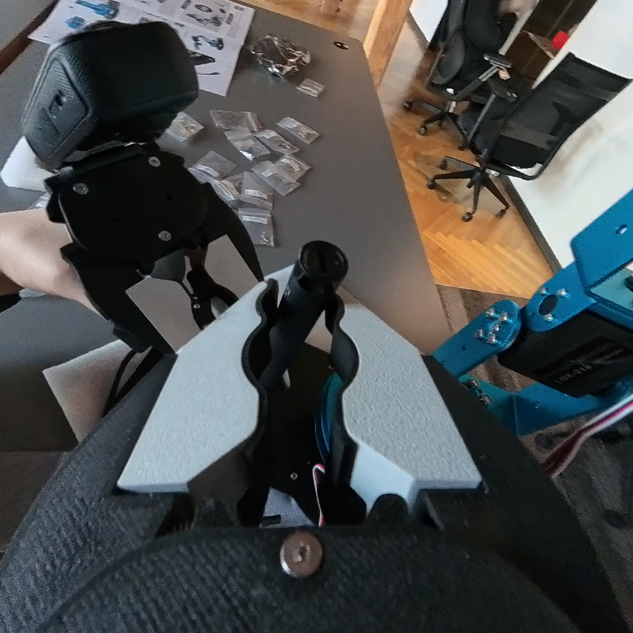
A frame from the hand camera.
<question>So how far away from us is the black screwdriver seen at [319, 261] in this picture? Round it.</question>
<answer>0.1 meters</answer>
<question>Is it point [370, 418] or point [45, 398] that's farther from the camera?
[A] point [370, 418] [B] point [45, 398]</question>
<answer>B</answer>
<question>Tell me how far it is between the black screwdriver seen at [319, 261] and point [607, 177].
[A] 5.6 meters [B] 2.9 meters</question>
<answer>B</answer>
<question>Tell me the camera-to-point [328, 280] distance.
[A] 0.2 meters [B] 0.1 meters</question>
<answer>B</answer>
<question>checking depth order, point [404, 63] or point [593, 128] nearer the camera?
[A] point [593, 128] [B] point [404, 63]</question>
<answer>A</answer>
